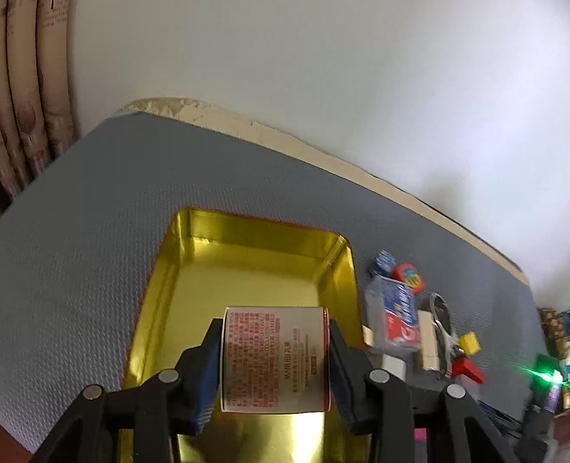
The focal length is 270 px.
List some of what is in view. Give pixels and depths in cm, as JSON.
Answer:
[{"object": "gold tin", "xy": [157, 302], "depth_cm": 20.4}, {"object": "cream carton", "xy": [276, 362], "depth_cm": 9.4}]

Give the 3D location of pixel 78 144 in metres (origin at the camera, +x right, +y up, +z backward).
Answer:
(-0.342, 0.156, -0.330)

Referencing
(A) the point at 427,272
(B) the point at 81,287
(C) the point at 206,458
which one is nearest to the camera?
(C) the point at 206,458

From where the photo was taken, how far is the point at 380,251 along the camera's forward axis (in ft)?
1.299

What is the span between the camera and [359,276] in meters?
0.348

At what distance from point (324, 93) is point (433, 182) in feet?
1.015

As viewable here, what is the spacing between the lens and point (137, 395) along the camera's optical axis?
0.203 feet

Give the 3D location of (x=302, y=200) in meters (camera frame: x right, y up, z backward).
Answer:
(0.027, 0.048, -0.409)

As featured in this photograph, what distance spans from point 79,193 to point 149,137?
6.50 inches

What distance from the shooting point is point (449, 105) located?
1.302 feet

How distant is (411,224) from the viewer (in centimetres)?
48.1

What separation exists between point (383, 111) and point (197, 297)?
1.473ft

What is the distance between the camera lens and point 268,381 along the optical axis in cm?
9.0

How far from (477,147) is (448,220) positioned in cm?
19.6

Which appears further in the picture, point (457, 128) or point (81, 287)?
point (457, 128)

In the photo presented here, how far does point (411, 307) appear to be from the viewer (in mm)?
294

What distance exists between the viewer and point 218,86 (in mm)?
459

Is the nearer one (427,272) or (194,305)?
(194,305)
